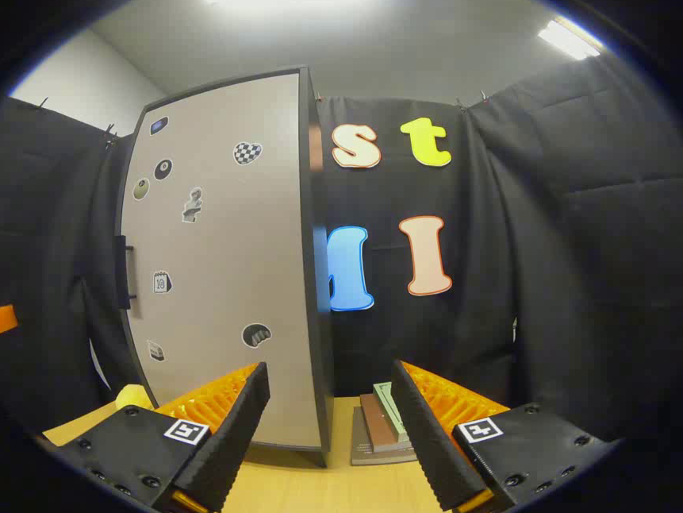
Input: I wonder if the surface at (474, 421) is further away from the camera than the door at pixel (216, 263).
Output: No.
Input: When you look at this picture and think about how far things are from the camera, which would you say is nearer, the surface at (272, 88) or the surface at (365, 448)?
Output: That would be the surface at (272, 88).
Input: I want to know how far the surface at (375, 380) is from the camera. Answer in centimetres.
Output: That's 88.0cm.
